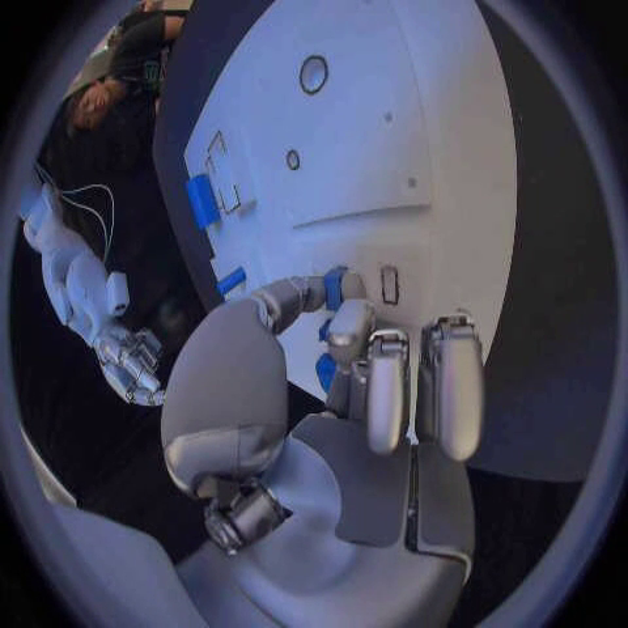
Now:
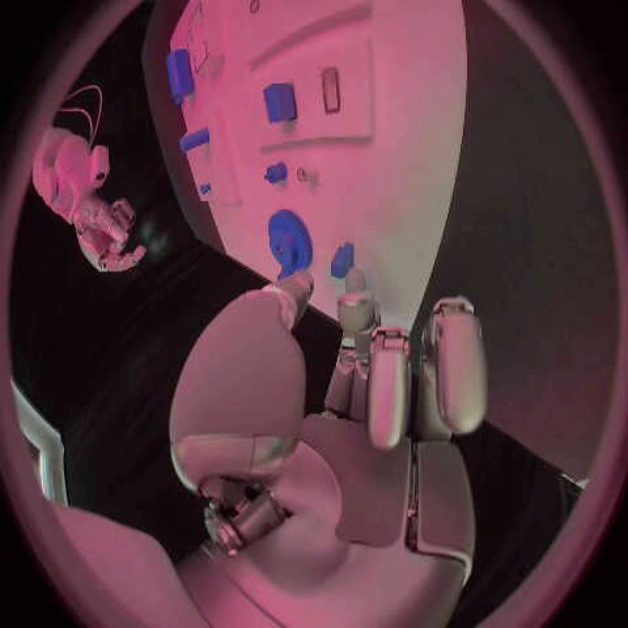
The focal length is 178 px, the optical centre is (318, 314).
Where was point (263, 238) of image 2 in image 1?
[302, 373]
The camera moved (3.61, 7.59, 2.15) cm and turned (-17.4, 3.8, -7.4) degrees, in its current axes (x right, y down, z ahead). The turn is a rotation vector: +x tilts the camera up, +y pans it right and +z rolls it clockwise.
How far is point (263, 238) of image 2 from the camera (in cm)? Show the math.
In image 1: (302, 373)
Lens distortion: too large to triangulate
Depth by eye ≈ 25.1 cm
